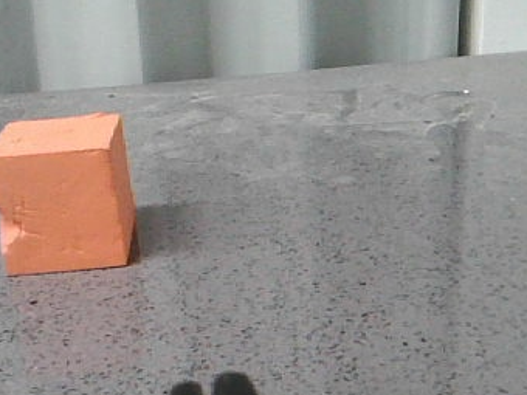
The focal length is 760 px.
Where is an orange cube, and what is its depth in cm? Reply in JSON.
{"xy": [58, 171], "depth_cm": 35.2}
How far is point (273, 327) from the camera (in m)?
0.312
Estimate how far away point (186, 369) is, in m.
0.289
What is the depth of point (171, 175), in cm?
48.8
